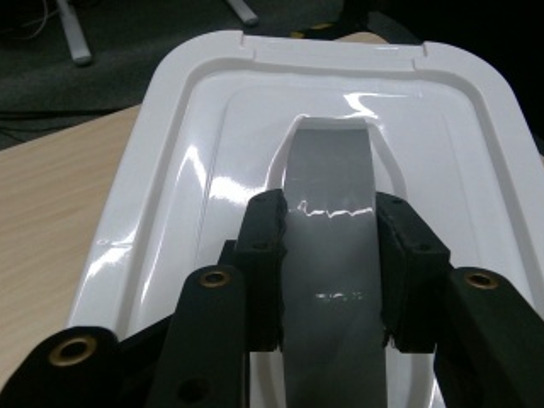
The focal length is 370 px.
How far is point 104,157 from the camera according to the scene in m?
0.392

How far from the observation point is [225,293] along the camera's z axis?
6.9cm

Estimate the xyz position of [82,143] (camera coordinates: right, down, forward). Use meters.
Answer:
(-0.203, -0.065, 0.404)

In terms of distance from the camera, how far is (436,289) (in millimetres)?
76

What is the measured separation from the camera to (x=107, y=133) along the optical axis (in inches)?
16.26

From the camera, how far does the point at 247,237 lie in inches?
3.22

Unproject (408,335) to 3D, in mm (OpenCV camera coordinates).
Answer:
(30, 29, 79)

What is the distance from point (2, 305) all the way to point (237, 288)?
0.311 metres

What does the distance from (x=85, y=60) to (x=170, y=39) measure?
0.361m

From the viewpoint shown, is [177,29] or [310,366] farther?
[177,29]

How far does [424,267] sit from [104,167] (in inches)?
14.65

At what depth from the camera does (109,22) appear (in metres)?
1.718

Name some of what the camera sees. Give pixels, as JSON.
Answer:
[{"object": "glossy white lid", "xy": [189, 196]}]

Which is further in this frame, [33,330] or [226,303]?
[33,330]

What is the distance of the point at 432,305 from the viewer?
0.077 meters

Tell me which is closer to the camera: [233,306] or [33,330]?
[233,306]

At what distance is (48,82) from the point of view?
4.776 ft

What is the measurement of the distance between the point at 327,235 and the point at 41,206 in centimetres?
34.7
